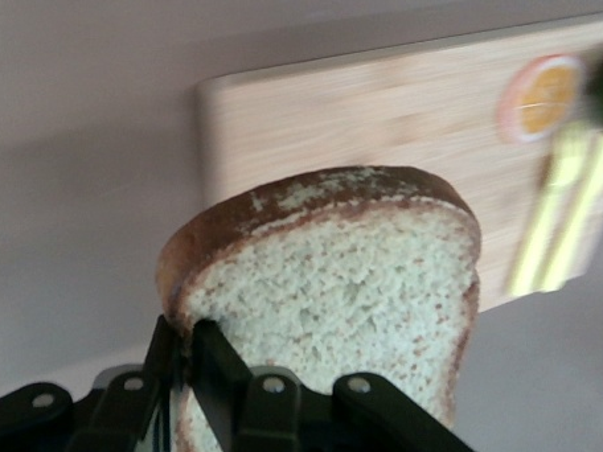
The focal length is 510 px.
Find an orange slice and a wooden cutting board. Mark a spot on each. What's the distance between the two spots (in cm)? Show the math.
Orange slice: pixel (538, 99), depth ≈ 31.3 cm
Wooden cutting board: pixel (415, 105), depth ≈ 28.6 cm
Difference across the image ≈ 8.6 cm
Depth difference = 31.3 - 28.6 = 2.7 cm
Distance = sqrt(difference across the image^2 + depth difference^2) = sqrt(8.6^2 + 2.7^2) = 9.0 cm
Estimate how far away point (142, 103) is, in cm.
24.5
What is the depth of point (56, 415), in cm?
10.6
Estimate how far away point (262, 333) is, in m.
0.150
